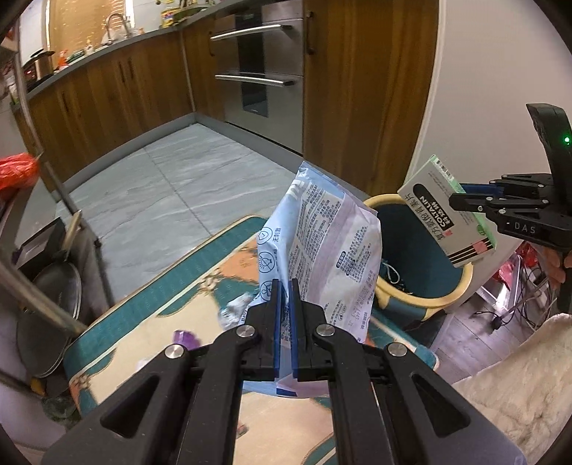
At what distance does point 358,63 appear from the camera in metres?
0.45

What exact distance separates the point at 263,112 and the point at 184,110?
2.843 feet

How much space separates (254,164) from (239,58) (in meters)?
0.51

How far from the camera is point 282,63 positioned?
0.63 m

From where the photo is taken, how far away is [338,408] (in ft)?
0.15

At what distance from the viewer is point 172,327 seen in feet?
0.98

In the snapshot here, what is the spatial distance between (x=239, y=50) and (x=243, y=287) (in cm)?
94.4

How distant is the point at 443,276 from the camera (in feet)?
1.33

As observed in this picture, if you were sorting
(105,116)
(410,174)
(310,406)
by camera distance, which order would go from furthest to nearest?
(105,116) > (410,174) > (310,406)

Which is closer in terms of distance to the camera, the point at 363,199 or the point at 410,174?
the point at 410,174

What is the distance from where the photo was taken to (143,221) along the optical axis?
790 millimetres

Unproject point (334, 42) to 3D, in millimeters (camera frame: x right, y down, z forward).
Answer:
(136, -524, 455)

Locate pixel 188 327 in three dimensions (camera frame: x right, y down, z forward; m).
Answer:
(-0.148, 0.144, 0.301)

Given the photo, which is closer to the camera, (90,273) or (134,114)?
(90,273)

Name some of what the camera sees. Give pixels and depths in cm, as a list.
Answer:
- pale blue printed pouch (322,244): 17.1 cm
- patterned rug (167,304): 32.2 cm

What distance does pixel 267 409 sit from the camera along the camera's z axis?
0.22m

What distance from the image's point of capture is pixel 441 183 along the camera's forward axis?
0.19 m

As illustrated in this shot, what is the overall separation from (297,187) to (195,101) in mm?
1563
